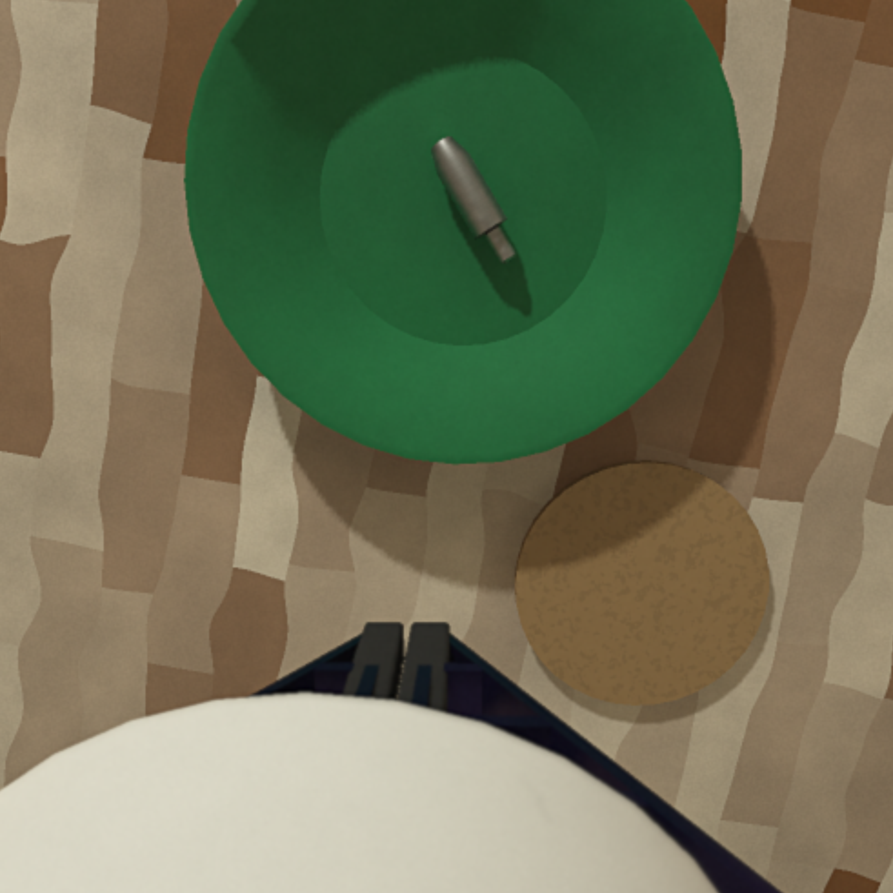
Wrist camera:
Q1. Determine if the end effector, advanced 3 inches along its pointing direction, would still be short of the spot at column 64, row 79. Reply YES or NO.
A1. YES

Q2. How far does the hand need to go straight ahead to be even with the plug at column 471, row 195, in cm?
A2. 10.7 centimeters along the approach axis.

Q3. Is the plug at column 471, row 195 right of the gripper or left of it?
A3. Confirmed: right.

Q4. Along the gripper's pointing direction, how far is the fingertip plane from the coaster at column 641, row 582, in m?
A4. Still 0.115 meters.

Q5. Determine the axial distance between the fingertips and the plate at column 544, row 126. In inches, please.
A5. 4.7 inches in the pointing direction.

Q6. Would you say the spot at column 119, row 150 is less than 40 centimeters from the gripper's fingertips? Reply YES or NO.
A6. YES

